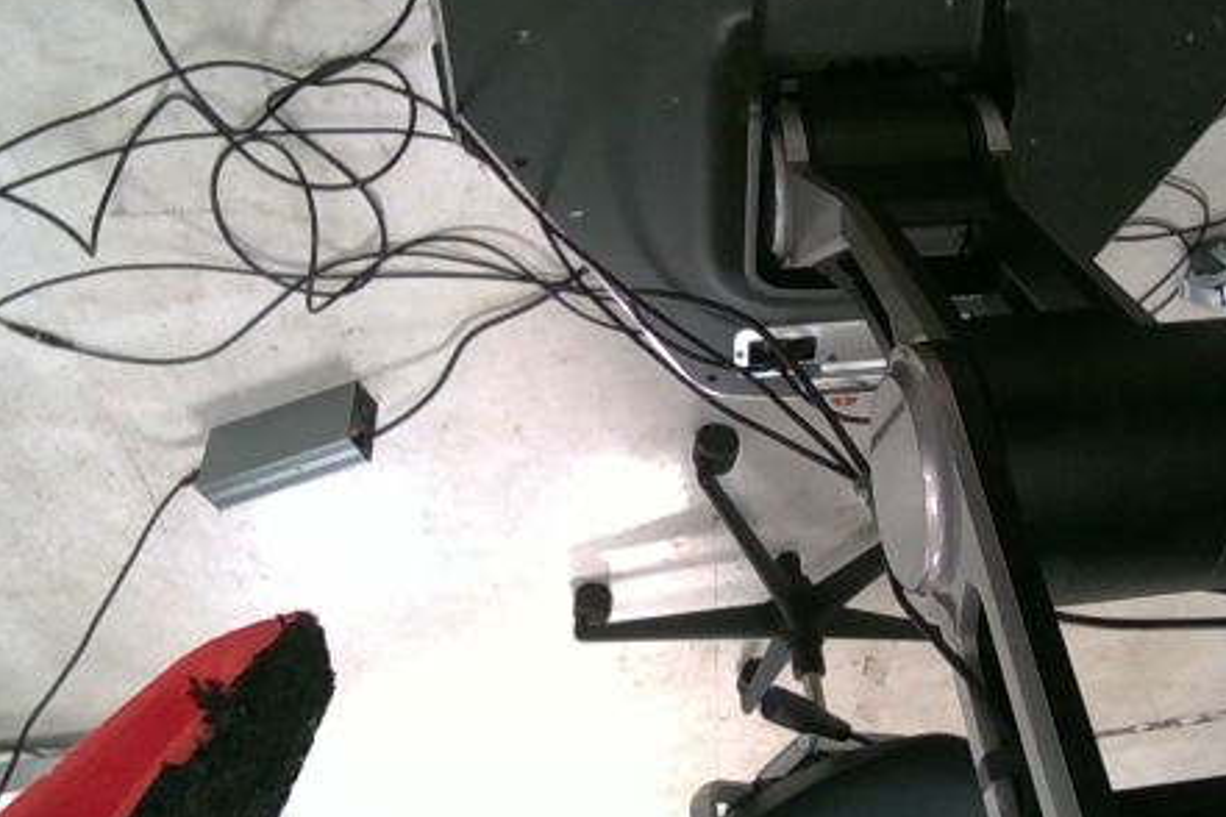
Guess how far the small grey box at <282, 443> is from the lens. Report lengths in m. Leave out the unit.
1.293

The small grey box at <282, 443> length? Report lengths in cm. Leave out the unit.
23.1

